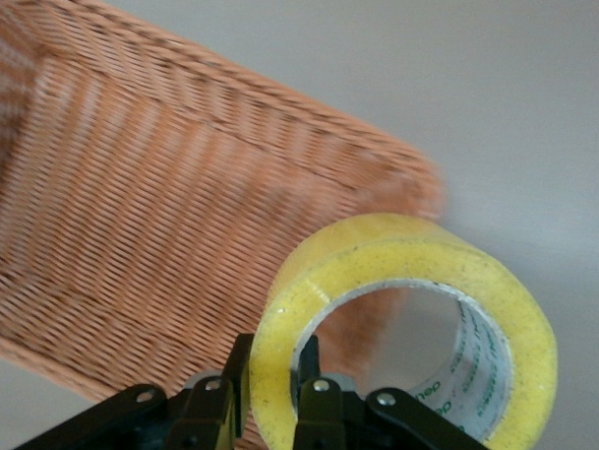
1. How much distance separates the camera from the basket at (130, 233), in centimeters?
Depth: 30.8 centimeters.
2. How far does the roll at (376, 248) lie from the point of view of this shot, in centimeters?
Depth: 12.5 centimeters.
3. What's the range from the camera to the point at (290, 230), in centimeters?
Its depth is about 30.2 centimeters.
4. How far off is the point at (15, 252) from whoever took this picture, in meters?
0.313 meters.
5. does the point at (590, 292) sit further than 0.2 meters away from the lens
Yes
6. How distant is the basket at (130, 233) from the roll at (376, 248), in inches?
They're about 9.6 inches apart.
